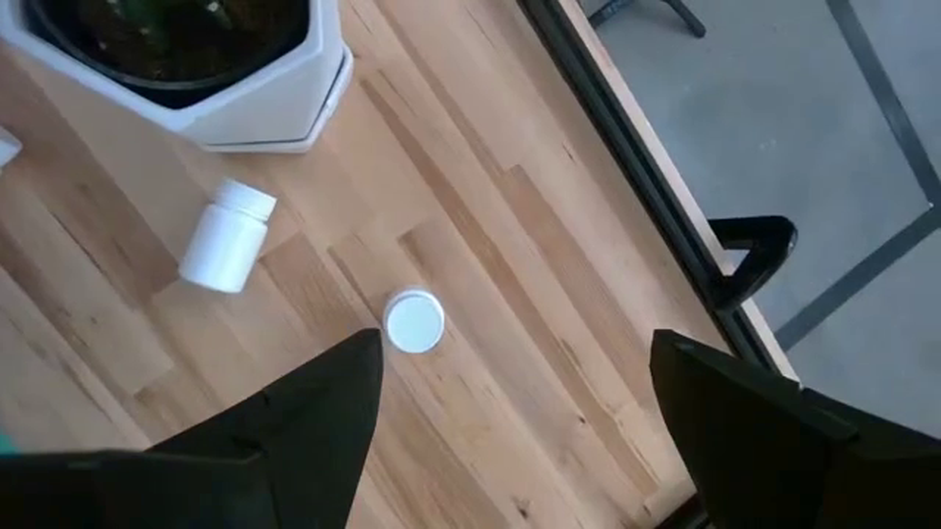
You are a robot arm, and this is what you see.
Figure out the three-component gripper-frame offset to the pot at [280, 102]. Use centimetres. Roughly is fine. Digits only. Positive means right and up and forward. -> [-12, 5, 17]
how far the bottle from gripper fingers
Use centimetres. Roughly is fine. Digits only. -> 19
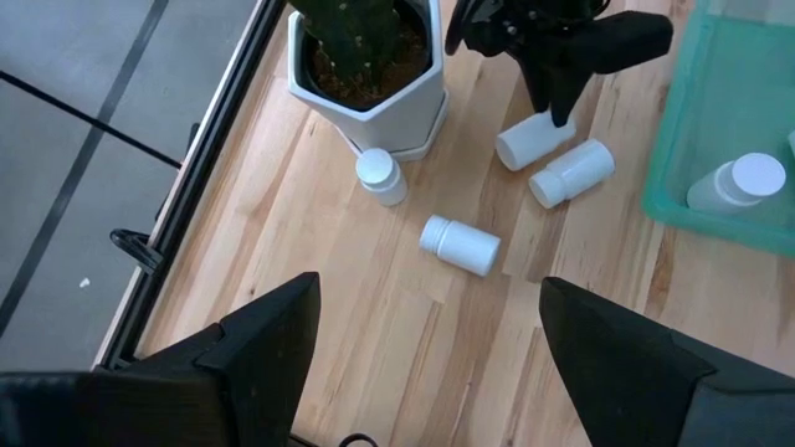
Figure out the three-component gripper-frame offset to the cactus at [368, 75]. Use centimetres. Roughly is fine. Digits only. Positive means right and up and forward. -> [-4, 6, 25]
